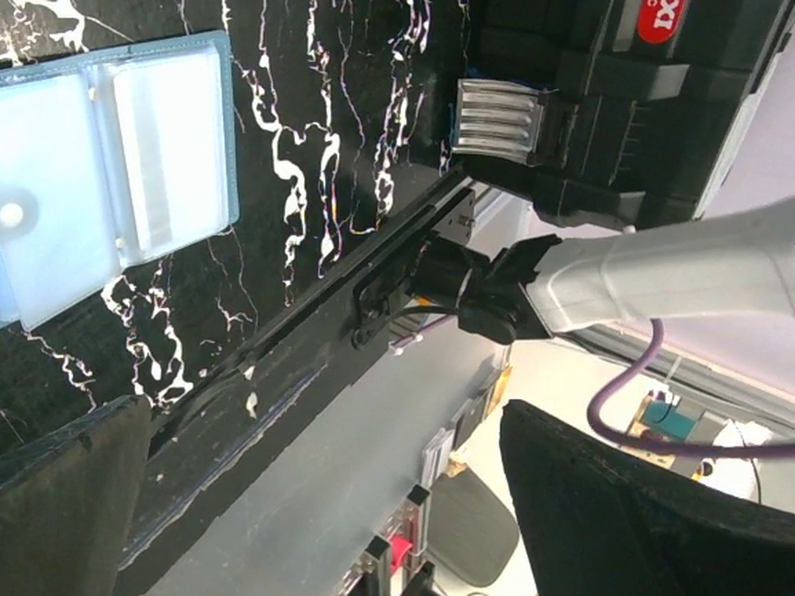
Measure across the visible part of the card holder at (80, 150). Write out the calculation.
True size ~ 10.0 cm
Edge pixels: (52, 62), (94, 292)
Size in the image = sqrt((94 - 52)**2 + (292 - 62)**2) = 234 px
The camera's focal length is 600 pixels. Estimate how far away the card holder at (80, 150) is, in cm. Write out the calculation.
Depth = focal length * true size / size in the image = 600 * 10.0 / 234 = 25.6 cm
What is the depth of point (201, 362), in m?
0.397
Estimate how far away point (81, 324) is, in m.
0.305
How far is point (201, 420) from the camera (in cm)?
42.7
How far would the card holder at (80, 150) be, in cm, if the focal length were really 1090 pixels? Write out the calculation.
Depth = focal length * true size / size in the image = 1090 * 10.0 / 234 = 46.6 cm
